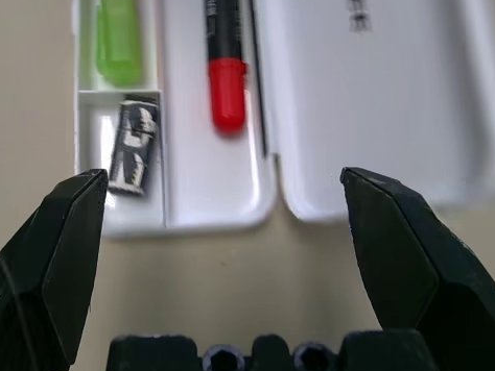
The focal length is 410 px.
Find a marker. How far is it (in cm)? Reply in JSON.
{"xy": [227, 69], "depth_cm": 18.4}
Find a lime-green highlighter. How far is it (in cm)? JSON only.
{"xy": [118, 32], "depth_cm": 17.6}
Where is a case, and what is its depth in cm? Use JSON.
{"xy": [376, 74], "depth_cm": 14.7}
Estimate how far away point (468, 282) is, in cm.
7.3
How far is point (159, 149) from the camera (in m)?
0.182
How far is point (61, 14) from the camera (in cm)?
19.5
